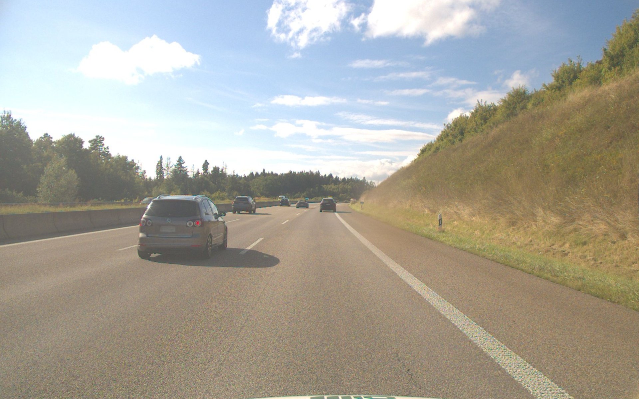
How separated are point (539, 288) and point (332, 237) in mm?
12389

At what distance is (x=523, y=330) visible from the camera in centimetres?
647

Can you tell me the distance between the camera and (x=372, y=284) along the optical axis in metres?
9.81

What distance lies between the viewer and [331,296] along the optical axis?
8.60m

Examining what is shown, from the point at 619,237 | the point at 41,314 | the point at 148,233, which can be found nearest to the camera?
the point at 41,314

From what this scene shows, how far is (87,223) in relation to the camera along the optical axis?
971 inches

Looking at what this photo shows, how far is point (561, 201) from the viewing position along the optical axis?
1829cm

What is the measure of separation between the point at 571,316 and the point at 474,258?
704 cm

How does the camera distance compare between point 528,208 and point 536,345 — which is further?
point 528,208

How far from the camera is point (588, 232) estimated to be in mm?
16253

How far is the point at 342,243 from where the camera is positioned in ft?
61.8

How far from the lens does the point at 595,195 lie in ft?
55.1

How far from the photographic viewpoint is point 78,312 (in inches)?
285

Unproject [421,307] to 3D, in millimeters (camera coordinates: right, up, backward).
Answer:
(1391, -1535, -7767)

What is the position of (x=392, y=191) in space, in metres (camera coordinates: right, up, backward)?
(9.32, 0.70, -73.77)

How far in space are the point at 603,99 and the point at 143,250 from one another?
3156 centimetres

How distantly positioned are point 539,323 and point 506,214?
55.5ft

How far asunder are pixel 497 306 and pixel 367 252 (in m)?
7.80

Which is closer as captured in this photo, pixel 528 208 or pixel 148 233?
pixel 148 233

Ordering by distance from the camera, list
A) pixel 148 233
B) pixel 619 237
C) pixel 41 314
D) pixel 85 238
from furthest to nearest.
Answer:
1. pixel 85 238
2. pixel 619 237
3. pixel 148 233
4. pixel 41 314

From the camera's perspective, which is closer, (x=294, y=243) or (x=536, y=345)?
(x=536, y=345)

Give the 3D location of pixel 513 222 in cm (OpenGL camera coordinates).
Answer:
(804, -107, -2288)

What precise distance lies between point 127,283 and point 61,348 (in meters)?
4.21
